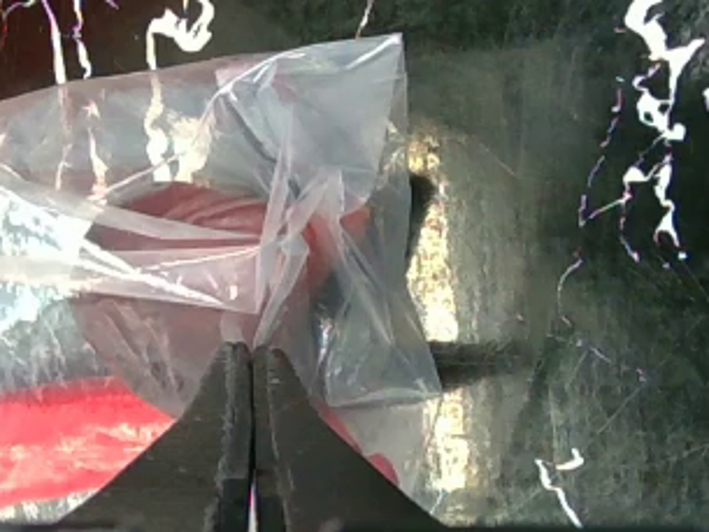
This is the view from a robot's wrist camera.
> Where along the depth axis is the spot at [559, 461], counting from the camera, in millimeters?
204 mm
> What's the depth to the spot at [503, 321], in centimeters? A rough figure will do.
20 cm
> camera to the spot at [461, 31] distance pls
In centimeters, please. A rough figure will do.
19 cm
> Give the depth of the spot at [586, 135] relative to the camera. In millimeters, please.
187 mm
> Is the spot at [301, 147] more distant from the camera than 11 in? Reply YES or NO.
NO
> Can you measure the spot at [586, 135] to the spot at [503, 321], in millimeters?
44 mm
